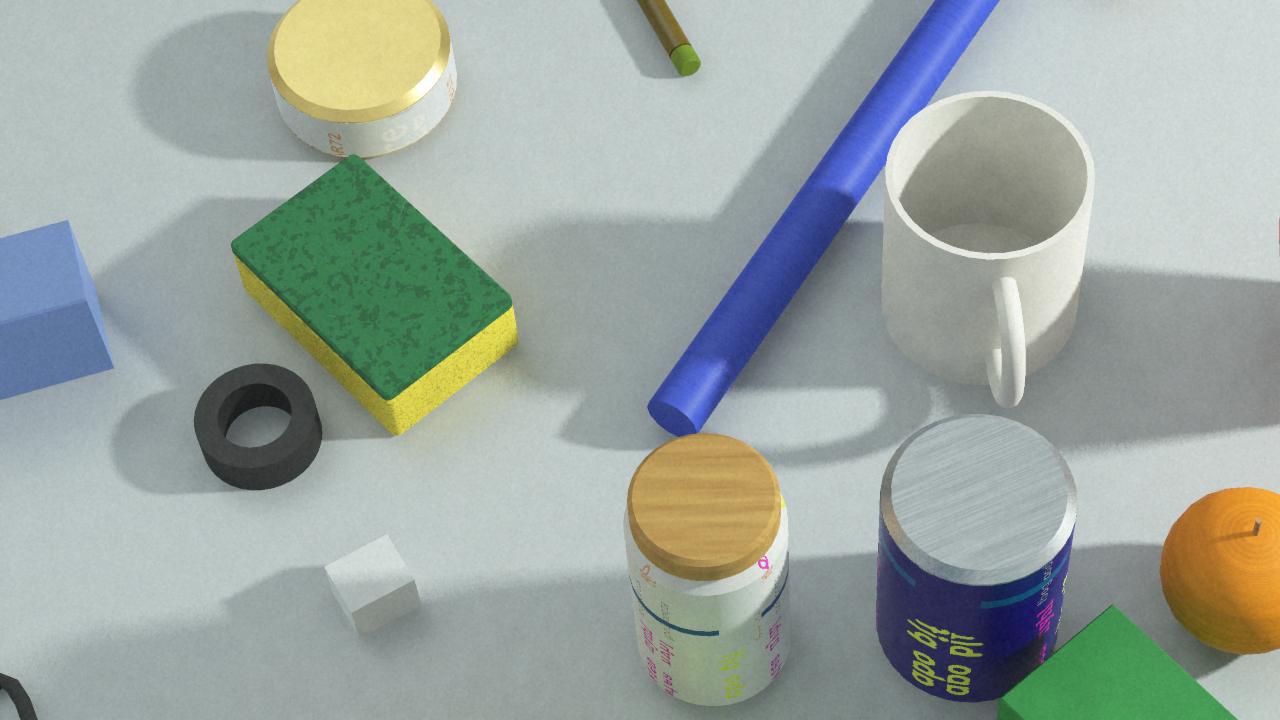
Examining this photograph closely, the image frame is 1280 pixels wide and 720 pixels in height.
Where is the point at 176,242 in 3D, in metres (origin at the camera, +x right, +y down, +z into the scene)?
(-0.211, -0.054, 1.251)

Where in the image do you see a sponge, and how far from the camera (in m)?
(376, 293), 1.186 m

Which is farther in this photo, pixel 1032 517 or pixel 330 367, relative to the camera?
pixel 330 367

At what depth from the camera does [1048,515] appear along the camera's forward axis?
40.38 inches

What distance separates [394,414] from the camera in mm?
1173

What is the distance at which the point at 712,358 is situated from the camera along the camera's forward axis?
1.17 m

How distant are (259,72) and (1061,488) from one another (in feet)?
1.54

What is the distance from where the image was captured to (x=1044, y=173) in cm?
117.7

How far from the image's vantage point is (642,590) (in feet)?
3.44

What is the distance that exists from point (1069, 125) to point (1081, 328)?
0.10m

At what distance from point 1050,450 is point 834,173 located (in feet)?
0.74

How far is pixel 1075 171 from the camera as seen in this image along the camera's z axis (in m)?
1.15

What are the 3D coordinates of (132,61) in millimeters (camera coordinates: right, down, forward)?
(-242, -142, 1310)

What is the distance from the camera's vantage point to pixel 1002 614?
40.87 inches

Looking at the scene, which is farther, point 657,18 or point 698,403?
point 657,18

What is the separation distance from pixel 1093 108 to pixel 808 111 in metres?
0.13

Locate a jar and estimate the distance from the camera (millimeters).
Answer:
[709, 568], 1012 millimeters

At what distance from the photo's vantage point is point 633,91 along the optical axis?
128.3cm

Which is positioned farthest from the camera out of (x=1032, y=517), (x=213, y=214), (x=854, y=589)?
(x=213, y=214)
